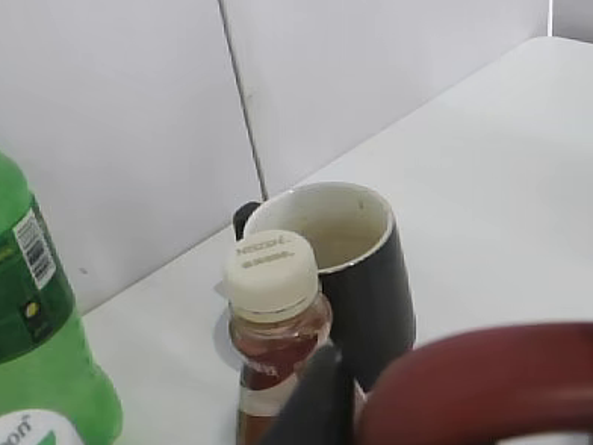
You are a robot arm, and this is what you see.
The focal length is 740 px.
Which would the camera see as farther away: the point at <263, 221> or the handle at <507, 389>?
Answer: point at <263, 221>
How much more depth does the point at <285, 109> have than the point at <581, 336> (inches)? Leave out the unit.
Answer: 19.3
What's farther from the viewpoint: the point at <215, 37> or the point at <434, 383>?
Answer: point at <215, 37>
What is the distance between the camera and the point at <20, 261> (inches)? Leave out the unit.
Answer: 12.8
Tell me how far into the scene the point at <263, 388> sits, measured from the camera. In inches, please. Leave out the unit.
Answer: 10.8
